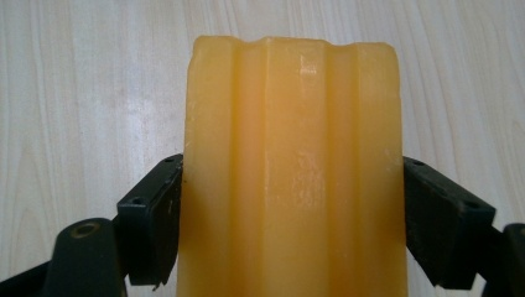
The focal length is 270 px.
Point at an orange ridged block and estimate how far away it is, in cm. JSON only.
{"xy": [292, 209], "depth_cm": 7.9}
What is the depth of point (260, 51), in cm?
8.6
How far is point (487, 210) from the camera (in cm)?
6.2
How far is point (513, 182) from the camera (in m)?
0.198
